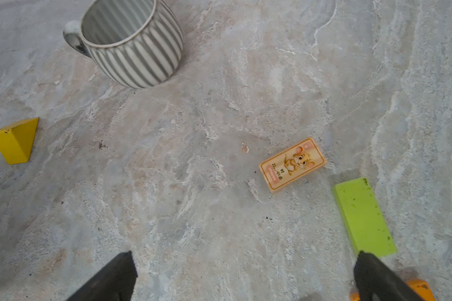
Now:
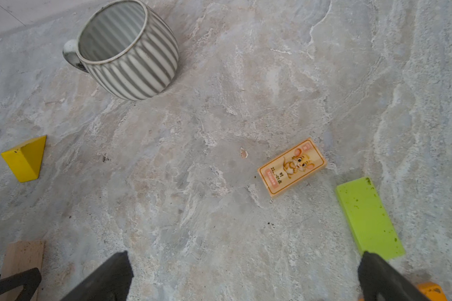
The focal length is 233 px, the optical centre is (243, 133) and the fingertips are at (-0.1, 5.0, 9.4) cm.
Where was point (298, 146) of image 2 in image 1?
[299, 144]
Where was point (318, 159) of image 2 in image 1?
[318, 158]
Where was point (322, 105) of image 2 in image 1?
[323, 107]
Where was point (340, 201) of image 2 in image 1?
[337, 199]
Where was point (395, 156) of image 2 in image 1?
[390, 159]
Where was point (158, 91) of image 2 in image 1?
[161, 80]
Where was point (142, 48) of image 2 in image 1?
[149, 35]
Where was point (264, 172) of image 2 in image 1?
[265, 168]
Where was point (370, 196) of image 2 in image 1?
[367, 196]
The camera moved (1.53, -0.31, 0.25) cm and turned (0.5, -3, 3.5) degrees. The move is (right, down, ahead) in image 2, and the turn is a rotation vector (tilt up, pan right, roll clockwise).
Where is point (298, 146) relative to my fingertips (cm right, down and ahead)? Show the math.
Match in image 1: (299, 144)
Lens distortion: small
Corrected for the turn = (299, 144) rotated by (-0.5, 3, -3.5) degrees = (313, 142)
Disparity in x = 313 - 298 = 15 px
Pixels from centre = 313 - 243 = 70 px
Depth = (focal length × move right - pixels from centre × move ahead) / disparity = (233 × 1.53 - 70 × 0.25) / 15 = (356.49 - 17.5) / 15 = 338.99 / 15 = 22.6 cm
Right of the camera = (x - centre x) × depth / focal length = (298 - 243) × 22.6 / 233 = 5.3 cm
Down from the camera = (y - centre y) × depth / focal length = (146 - 133) × 22.6 / 233 = 1.3 cm
Offset = (right, down, depth) - fingertips = (5.3, 1.3, 22.6) - (-0.1, 5.0, 9.4) = (5.4, -3.7, 13.2) cm
Between the fingers? no
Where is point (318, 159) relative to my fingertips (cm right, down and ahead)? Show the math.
Match in image 1: (318, 158)
Lens distortion: small
Corrected for the turn = (318, 158) rotated by (-0.5, 3, -3.5) degrees = (333, 155)
Disparity in x = 333 - 318 = 15 px
Pixels from centre = 333 - 243 = 90 px
Depth = (focal length × move right - pixels from centre × move ahead) / disparity = (233 × 1.53 - 90 × 0.25) / 15 = (356.49 - 22.5) / 15 = 333.99 / 15 = 22.3 cm
Right of the camera ≈ 7.2 cm
Down from the camera ≈ 2.3 cm
Offset = (right, down, depth) - fingertips = (7.2, 2.3, 22.3) - (-0.1, 5.0, 9.4) = (7.3, -2.7, 12.9) cm
Between the fingers? no
